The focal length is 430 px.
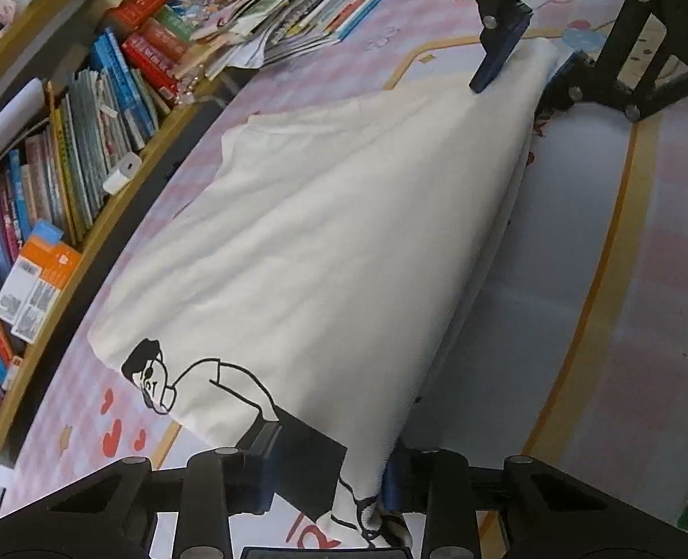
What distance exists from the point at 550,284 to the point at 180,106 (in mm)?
591

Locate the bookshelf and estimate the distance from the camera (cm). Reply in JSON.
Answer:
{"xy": [14, 192], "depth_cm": 45.3}

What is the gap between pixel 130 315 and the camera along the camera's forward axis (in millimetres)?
301

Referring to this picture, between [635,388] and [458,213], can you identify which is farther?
[458,213]

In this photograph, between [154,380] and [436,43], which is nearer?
[154,380]

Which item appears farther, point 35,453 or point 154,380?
point 35,453

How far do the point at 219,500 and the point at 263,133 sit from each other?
30.2 cm

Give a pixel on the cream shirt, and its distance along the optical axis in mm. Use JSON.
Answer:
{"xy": [328, 255], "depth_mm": 204}

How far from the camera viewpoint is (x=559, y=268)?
15.6 cm

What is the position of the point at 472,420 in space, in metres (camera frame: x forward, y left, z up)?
(0.144, -0.047, -0.050)

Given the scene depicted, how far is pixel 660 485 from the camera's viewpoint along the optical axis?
93 millimetres

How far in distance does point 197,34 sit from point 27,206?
33.7 cm

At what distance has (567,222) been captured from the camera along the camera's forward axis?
0.164m

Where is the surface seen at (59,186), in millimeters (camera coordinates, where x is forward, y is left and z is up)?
(500, 399, 145)

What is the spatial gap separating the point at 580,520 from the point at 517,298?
0.110 m

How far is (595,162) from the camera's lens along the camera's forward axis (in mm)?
170

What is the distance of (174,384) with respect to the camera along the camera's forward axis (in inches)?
8.82

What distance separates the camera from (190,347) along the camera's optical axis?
0.232 m

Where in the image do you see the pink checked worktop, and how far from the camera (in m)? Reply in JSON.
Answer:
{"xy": [671, 289], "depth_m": 0.123}

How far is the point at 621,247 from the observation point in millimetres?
143
